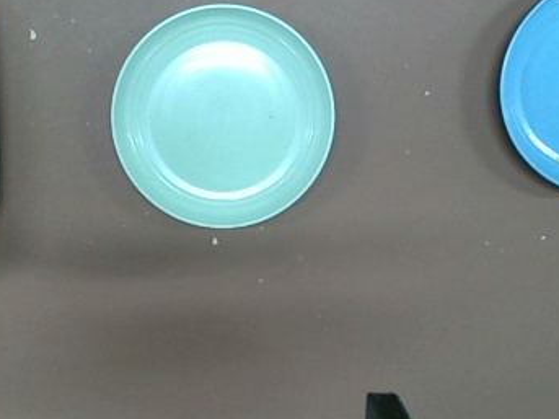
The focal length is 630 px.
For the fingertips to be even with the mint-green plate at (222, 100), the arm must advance 42.1 centimetres.
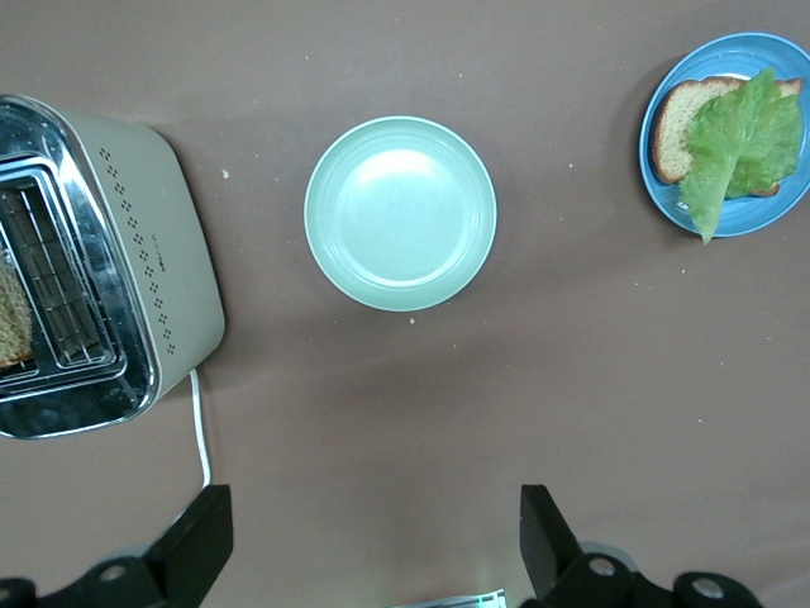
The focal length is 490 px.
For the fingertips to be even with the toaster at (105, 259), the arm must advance 19.4 centimetres.
